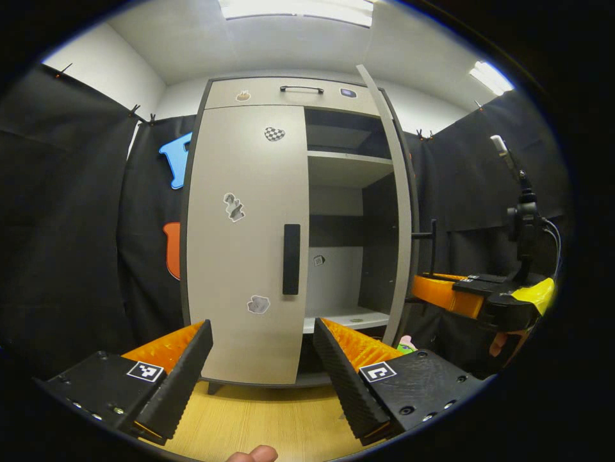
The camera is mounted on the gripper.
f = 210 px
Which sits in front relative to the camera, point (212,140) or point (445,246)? point (212,140)
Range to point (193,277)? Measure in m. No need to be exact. 0.35 m
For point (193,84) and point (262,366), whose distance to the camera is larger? point (193,84)
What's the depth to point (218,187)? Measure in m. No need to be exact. 0.37 m
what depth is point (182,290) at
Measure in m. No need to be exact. 0.34 m
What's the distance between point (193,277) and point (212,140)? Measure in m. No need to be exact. 0.33 m
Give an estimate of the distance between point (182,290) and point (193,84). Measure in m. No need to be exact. 1.56 m
